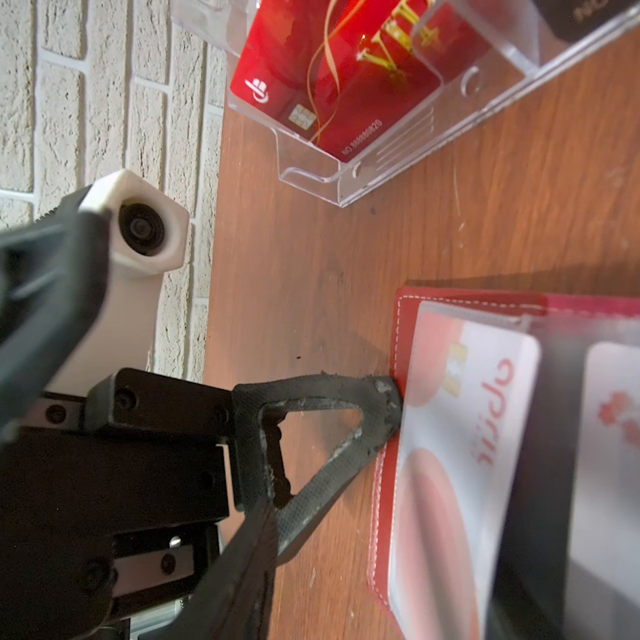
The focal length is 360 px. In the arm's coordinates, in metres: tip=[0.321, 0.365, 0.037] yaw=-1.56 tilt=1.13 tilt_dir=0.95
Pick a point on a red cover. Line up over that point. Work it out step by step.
Red cover: at (412, 294)
Spot straight below the gripper: (403, 503)
Offset right in the picture ≈ -0.008 m, after correcting for the viewing angle (in raw pixels, the point is right of the landing spot)
Offset up in the picture ≈ 0.058 m
Picture right, in the arm's axes = (cos(yaw), sin(yaw)) = (cos(-1.56), sin(-1.56)) = (0.011, -1.000)
Picture up, in the arm's axes = (-sin(yaw), cos(yaw)) = (1.000, 0.011)
Move = offset right × picture right + offset up × picture up = -0.008 × (0.011, -1.000) + 0.058 × (1.000, 0.011) = (0.058, 0.009) m
Target = tip + move = (0.321, 0.365) + (0.058, 0.009) = (0.379, 0.374) m
Length of the move = √(0.058² + 0.009²) = 0.059 m
Lined up before the move (within 0.02 m)? 0.059 ≥ 0.02, so no
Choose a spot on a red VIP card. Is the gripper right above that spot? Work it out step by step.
Red VIP card: at (333, 74)
Spot straight below the gripper: (403, 503)
Offset right in the picture ≈ -0.013 m
Offset up in the picture ≈ 0.125 m
Picture right, in the arm's axes = (cos(yaw), sin(yaw)) = (cos(-1.56), sin(-1.56)) = (0.011, -1.000)
Picture up, in the arm's axes = (-sin(yaw), cos(yaw)) = (1.000, 0.011)
Move = offset right × picture right + offset up × picture up = -0.013 × (0.011, -1.000) + 0.125 × (1.000, 0.011) = (0.125, 0.014) m
Target = tip + move = (0.321, 0.365) + (0.125, 0.014) = (0.446, 0.379) m
Length of the move = √(0.125² + 0.014²) = 0.126 m
Lined up (within 0.02 m)? 0.126 ≥ 0.02, so no
